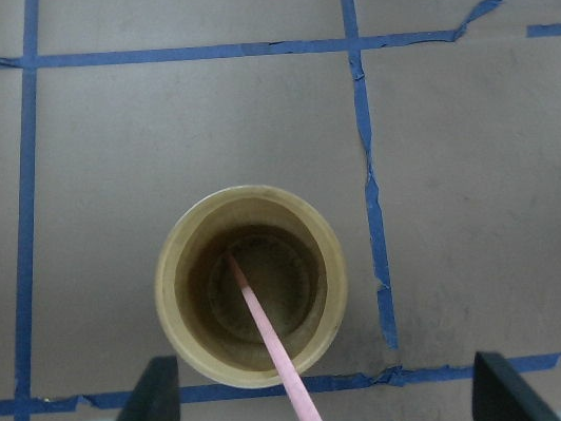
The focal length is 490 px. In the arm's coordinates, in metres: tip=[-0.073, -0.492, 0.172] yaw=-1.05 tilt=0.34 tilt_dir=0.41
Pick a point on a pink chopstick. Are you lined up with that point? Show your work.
Pink chopstick: at (264, 328)
Spot straight below the gripper: (313, 358)
Offset right in the picture ≈ -0.020 m
Offset up in the picture ≈ 0.011 m
Picture right, in the arm's axes = (cos(yaw), sin(yaw)) = (cos(-1.05), sin(-1.05)) = (0.498, -0.867)
Picture up, in the arm's axes = (-sin(yaw), cos(yaw)) = (0.867, 0.498)
Move = offset right · picture right + offset up · picture up = -0.020 · (0.498, -0.867) + 0.011 · (0.867, 0.498) = (0.000, 0.023) m
Goal = tip + move = (-0.073, -0.492) + (0.000, 0.023) = (-0.073, -0.469) m
Length of the move = √(0.000² + 0.023²) = 0.023 m
Lined up (within 0.02 m)? 0.023 ≥ 0.02, so no
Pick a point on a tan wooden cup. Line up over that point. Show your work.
Tan wooden cup: at (175, 295)
Spot straight below the gripper: (313, 358)
Offset right in the picture ≈ -0.059 m
Offset up in the picture ≈ 0.027 m
Picture right, in the arm's axes = (cos(yaw), sin(yaw)) = (cos(-1.05), sin(-1.05)) = (0.498, -0.867)
Picture up, in the arm's axes = (-sin(yaw), cos(yaw)) = (0.867, 0.498)
Move = offset right · picture right + offset up · picture up = -0.059 · (0.498, -0.867) + 0.027 · (0.867, 0.498) = (-0.006, 0.065) m
Goal = tip + move = (-0.073, -0.492) + (-0.006, 0.065) = (-0.079, -0.427) m
Length of the move = √((-0.006)² + 0.065²) = 0.065 m
Lined up before moving (within 0.02 m)? 0.065 ≥ 0.02, so no
